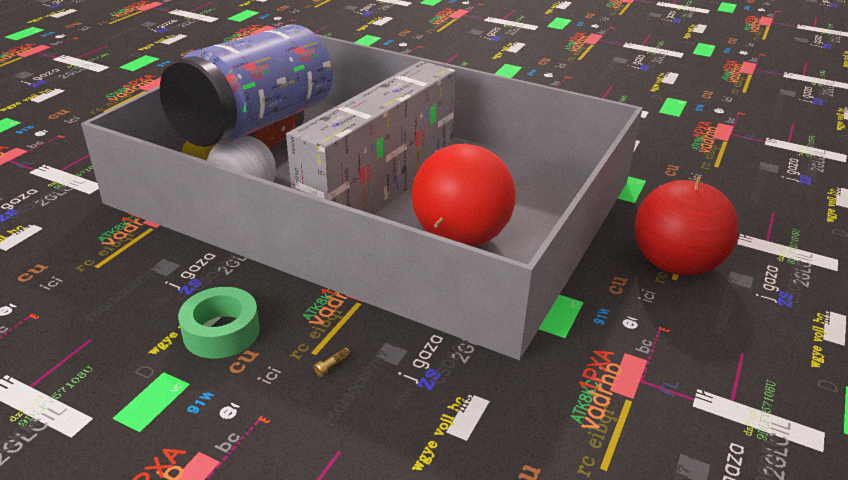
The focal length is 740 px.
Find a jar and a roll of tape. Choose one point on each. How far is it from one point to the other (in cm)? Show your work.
Jar: at (245, 84), depth ≈ 55.7 cm
Roll of tape: at (222, 336), depth ≈ 47.1 cm
Offset in the image plane ≈ 17.9 cm
Depth offset = 55.7 - 47.1 = 8.6 cm
Straight-line distance = √(offset in the image plane² + depth offset²) = √(17.9² + 8.6²) = 19.9 cm
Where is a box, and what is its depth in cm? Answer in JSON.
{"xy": [375, 139], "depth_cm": 57.8}
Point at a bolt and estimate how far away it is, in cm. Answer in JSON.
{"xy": [330, 362], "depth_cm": 47.0}
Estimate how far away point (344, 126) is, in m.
0.554
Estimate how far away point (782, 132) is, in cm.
76.3
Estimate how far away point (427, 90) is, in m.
0.618
